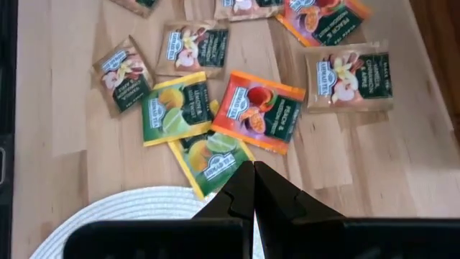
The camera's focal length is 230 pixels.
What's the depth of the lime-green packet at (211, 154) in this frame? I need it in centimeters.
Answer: Around 22.5 centimeters
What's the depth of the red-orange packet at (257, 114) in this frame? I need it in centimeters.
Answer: Around 22.6 centimeters
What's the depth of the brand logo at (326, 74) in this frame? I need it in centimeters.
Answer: Around 22.3 centimeters
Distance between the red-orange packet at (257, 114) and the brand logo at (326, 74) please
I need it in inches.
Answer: Around 3.0 inches
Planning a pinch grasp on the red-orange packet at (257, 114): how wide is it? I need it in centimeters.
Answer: Around 7.4 centimeters
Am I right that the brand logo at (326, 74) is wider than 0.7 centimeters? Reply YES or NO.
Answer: YES
